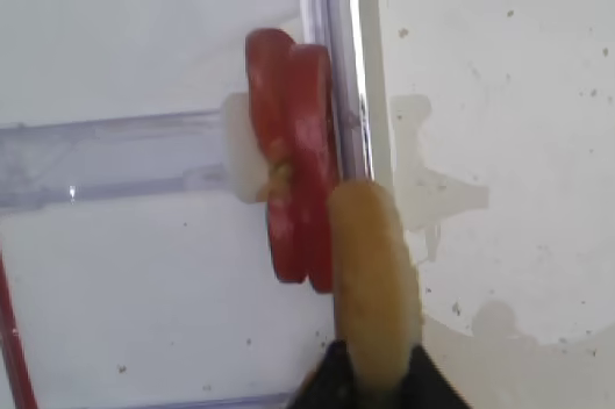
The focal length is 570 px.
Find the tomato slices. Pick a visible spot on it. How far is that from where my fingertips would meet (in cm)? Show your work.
Where the fingertips would meet: pixel (378, 383), depth: about 12.1 cm
Tomato slices: pixel (291, 221), depth: about 20.2 cm
Ahead = object depth - fingertip depth = 20.2 - 12.1 = 8.1 cm
Right of the fingertips: about -3.0 cm
Down from the fingertips: about -3.9 cm
Distance = sqrt(ahead^2 + right^2 + down^2) = sqrt(8.1^2 + (-3.0)^2 + (-3.9)^2) = 9.5 cm
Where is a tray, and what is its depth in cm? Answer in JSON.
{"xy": [557, 382], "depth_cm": 27.5}
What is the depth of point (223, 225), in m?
0.265
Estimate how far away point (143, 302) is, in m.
0.274
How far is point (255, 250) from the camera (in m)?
0.267
